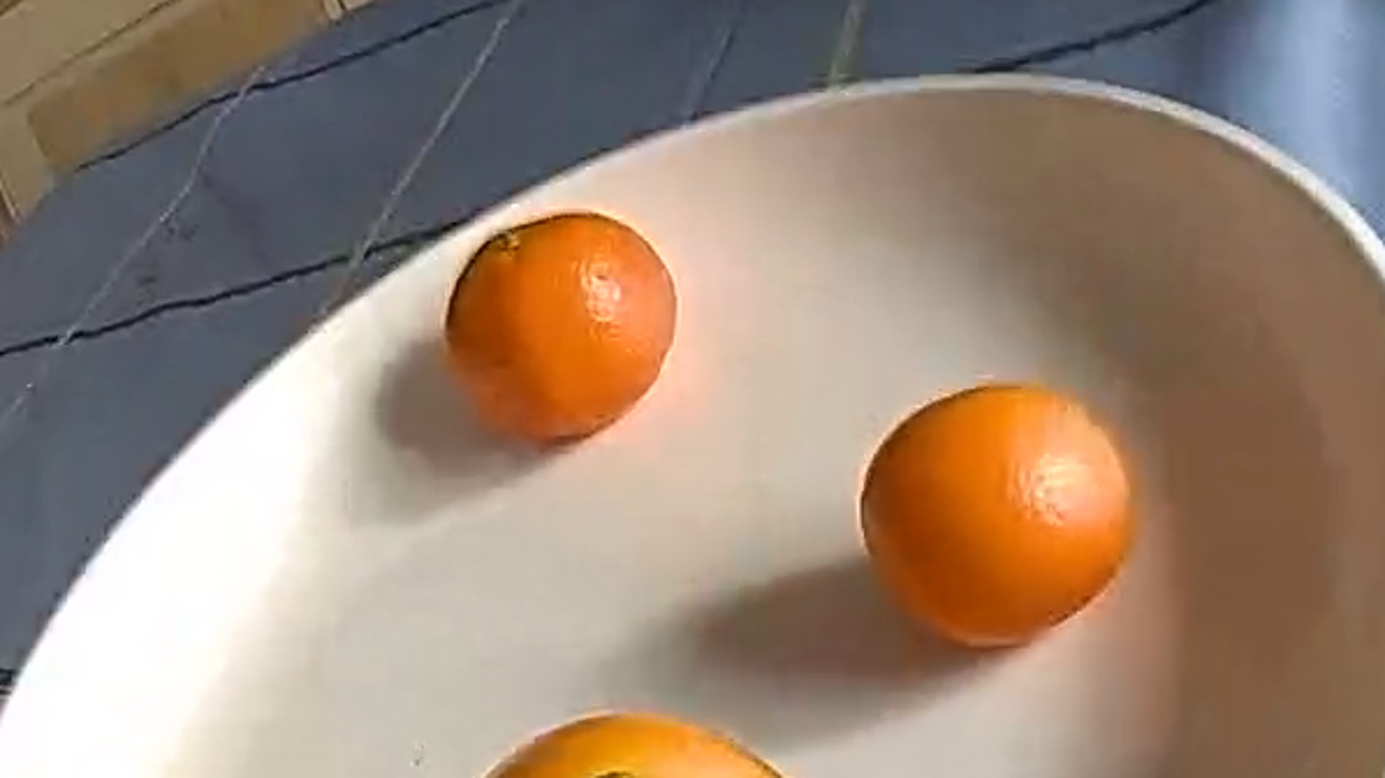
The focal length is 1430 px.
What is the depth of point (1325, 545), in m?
0.169
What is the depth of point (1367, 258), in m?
0.179
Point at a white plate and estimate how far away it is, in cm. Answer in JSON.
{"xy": [346, 593], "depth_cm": 29.2}
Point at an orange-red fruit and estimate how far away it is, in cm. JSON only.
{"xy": [1001, 510], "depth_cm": 18.2}
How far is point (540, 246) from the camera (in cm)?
27.2
